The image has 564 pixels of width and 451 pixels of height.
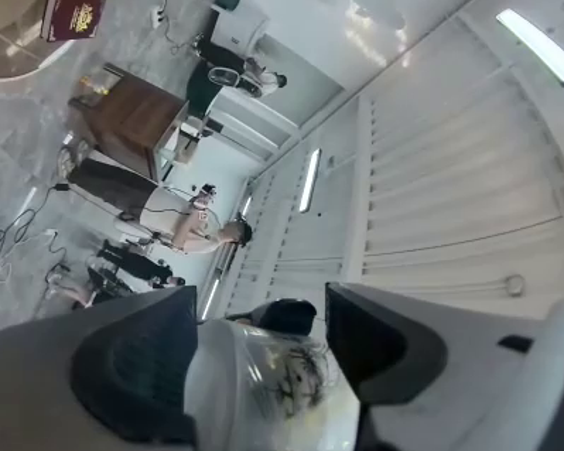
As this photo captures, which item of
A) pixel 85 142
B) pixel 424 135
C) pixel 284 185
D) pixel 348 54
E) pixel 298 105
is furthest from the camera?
pixel 284 185

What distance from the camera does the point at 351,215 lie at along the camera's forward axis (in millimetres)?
2476

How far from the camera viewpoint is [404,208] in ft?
6.660

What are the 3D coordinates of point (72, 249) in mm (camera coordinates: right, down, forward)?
(-2571, 438, 2003)

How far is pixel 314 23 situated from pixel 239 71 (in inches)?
54.45

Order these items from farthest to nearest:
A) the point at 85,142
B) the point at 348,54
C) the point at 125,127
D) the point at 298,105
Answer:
the point at 298,105 > the point at 348,54 > the point at 85,142 > the point at 125,127

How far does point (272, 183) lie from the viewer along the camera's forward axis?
5796mm

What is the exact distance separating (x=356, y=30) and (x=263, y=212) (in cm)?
435.4

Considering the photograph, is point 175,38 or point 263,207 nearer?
point 175,38

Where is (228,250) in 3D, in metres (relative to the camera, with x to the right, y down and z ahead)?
(-1.500, 0.745, 5.972)

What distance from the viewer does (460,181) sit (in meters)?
1.566

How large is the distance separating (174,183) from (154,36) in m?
4.354

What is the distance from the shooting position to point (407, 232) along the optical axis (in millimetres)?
1919

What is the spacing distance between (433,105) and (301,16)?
87.83 inches

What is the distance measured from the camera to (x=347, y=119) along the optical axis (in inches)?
138.45

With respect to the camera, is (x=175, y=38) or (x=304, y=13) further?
(x=304, y=13)

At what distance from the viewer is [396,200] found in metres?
2.153

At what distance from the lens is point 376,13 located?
1931 mm

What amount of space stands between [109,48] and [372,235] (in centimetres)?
296.4

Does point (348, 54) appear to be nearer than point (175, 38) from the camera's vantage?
No

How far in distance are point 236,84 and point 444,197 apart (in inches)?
113.59

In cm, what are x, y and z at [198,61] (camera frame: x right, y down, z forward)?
(-147.6, -288.9, 289.9)

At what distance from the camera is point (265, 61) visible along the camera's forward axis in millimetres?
3118
